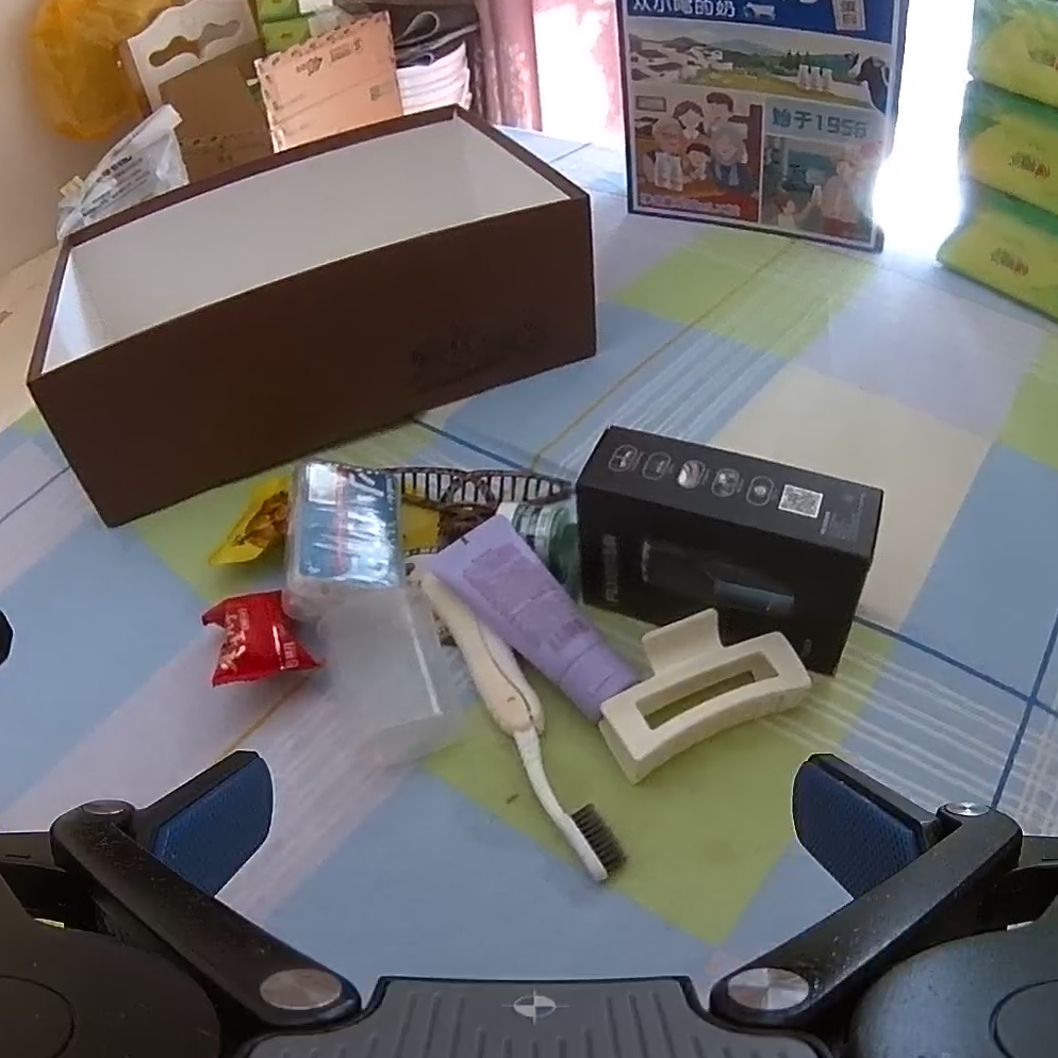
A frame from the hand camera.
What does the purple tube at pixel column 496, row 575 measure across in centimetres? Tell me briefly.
The purple tube at pixel column 496, row 575: about 3.4 cm.
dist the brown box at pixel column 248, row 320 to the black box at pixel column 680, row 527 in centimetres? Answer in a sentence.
I'd say 25.8 cm.
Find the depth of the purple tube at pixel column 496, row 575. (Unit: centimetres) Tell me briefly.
Depth: 36.2 cm.
